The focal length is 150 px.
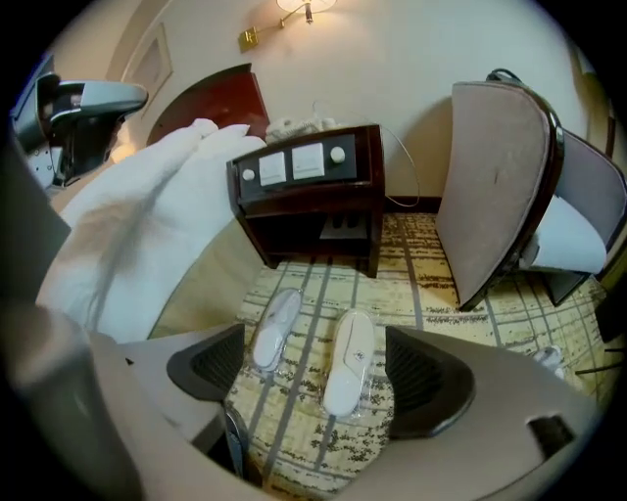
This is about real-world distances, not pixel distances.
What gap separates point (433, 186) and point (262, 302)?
1.105 m

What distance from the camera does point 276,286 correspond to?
655 millimetres

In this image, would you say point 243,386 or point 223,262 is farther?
point 223,262

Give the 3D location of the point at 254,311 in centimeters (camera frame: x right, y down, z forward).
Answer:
(-25.0, 24.2, 58.3)

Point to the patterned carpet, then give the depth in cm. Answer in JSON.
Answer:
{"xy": [421, 295], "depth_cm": 46.1}

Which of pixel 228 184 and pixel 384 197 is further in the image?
pixel 228 184

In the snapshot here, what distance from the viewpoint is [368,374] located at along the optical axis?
33.5 centimetres

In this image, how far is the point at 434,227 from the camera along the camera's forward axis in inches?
27.09

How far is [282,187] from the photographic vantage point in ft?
1.377

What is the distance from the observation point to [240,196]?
1.576 ft

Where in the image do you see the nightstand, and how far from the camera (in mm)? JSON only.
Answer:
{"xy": [309, 197], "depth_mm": 407}

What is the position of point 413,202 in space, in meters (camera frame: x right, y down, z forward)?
(0.624, -0.328, 0.779)

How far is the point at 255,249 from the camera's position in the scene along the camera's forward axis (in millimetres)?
673

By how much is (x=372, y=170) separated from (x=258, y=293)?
64.8cm

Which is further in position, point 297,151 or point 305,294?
point 305,294

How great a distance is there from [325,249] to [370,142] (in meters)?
0.391

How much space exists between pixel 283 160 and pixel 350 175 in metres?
0.199

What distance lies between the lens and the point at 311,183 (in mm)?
387

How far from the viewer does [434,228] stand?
682 mm
